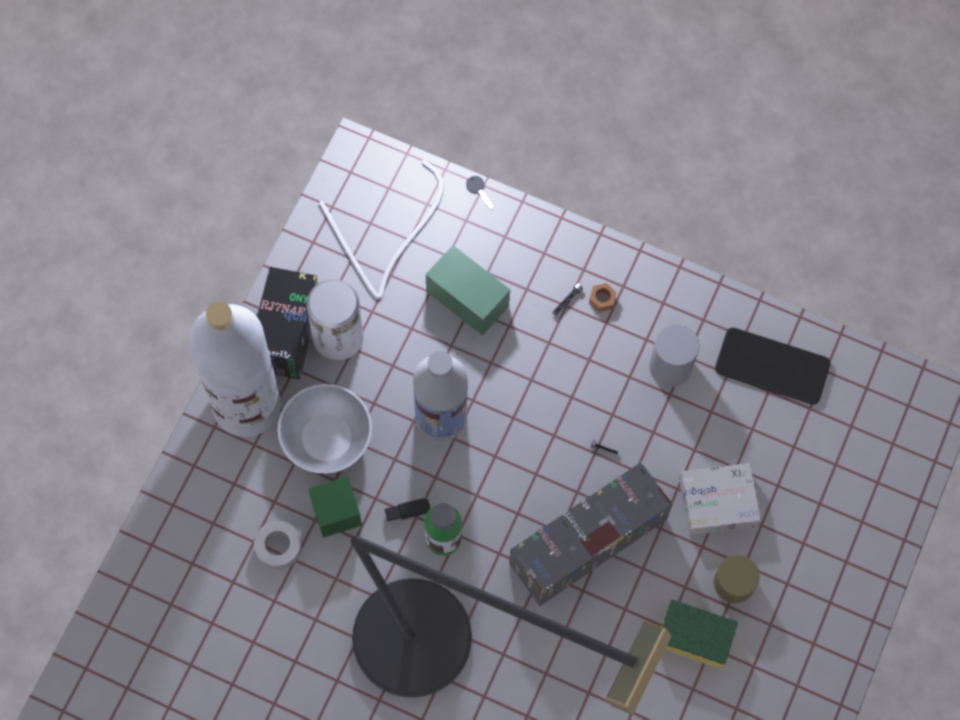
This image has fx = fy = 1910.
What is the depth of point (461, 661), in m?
2.33
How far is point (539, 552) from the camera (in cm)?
232.9
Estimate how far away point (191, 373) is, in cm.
339.8
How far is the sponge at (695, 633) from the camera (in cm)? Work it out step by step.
True size ≈ 8.6 cm
Opposite edges: (663, 622), (730, 645)
Size in the image = √((730 − 663)² + (645 − 622)²) = 71 px
Distance = focal length × true size ÷ size in the image = 1910 × 8.6 ÷ 71 = 231.4 cm
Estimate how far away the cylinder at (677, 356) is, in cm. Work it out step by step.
True size ≈ 5.4 cm
Opposite edges: (653, 348), (694, 362)
Size in the image = √((694 − 653)² + (362 − 348)²) = 43 px
Distance = focal length × true size ÷ size in the image = 1910 × 5.4 ÷ 43 = 239.9 cm
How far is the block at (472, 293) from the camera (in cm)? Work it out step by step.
True size ≈ 10.8 cm
Opposite edges: (434, 264), (500, 315)
Size in the image = √((500 − 434)² + (315 − 264)²) = 83 px
Distance = focal length × true size ÷ size in the image = 1910 × 10.8 ÷ 83 = 248.5 cm
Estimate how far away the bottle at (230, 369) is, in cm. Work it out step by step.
True size ≈ 8.7 cm
Opposite edges: (200, 377), (270, 359)
Size in the image = √((270 − 200)² + (377 − 359)²) = 72 px
Distance = focal length × true size ÷ size in the image = 1910 × 8.7 ÷ 72 = 230.8 cm
